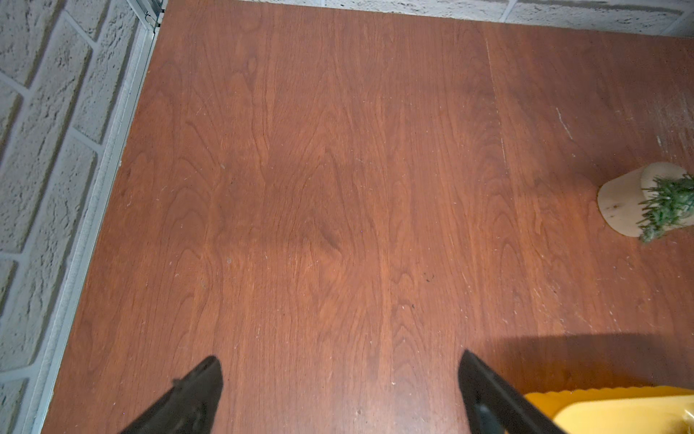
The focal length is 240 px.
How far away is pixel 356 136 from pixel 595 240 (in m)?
0.332

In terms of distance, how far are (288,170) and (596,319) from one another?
0.409 m

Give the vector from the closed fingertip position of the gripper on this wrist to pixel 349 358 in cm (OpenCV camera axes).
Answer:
(0.8, 8.6, 17.0)

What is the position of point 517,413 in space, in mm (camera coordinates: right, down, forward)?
(49, 49, 68)

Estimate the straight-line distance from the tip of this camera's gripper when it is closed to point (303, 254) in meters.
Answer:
0.201

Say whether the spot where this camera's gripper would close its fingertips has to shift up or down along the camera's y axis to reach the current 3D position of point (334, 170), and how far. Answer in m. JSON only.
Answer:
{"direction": "up", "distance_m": 0.115}

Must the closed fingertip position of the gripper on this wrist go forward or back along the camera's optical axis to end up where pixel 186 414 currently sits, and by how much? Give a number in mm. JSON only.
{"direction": "back", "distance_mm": 29}

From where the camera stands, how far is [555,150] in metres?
0.342

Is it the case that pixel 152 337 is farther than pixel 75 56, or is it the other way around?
pixel 75 56

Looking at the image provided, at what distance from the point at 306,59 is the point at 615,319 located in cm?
51.1

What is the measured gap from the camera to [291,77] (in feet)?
1.163

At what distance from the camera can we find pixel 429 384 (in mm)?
262

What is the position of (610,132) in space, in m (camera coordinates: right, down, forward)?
(0.391, -0.125, 0.354)

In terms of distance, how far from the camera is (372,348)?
0.881ft

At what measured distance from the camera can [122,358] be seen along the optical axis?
0.256 metres

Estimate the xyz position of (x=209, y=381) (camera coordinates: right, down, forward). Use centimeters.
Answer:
(-4.2, 4.7, 7.8)

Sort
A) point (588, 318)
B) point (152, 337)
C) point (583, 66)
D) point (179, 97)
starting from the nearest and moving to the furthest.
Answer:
point (152, 337) < point (588, 318) < point (179, 97) < point (583, 66)

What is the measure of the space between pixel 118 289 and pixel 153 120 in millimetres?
208

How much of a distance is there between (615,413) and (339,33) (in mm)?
569

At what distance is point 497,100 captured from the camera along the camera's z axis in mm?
360

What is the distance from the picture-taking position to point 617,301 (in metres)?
0.293

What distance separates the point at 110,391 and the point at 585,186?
2.000 feet

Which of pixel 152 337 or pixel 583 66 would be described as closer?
pixel 152 337

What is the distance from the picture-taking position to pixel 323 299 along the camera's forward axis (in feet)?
0.914

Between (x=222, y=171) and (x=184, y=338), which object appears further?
(x=222, y=171)

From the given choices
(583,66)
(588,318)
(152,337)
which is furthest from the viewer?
(583,66)

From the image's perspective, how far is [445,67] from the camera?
37.1cm
